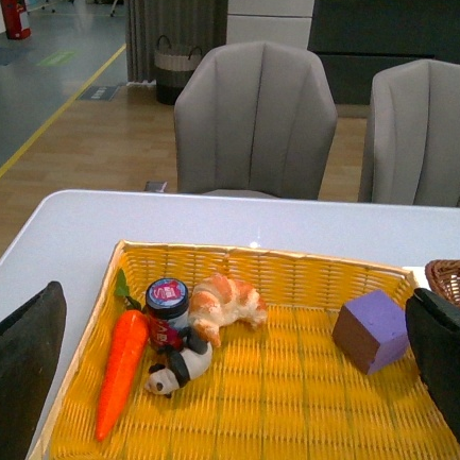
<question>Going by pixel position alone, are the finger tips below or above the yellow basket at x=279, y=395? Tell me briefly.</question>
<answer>The finger tips appear above the yellow basket at x=279, y=395 in the picture.</answer>
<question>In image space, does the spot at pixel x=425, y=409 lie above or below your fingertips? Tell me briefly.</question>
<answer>In the frame, the spot at pixel x=425, y=409 is below the fingertips.</answer>
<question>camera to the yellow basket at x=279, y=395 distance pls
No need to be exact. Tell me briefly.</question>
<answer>Looks like 440 mm.</answer>
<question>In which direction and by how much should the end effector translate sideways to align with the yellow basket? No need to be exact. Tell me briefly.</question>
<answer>From here, 82 mm right.</answer>
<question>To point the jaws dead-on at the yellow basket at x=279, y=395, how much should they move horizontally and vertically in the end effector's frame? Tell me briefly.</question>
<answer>It's 82 mm right and 318 mm down.</answer>
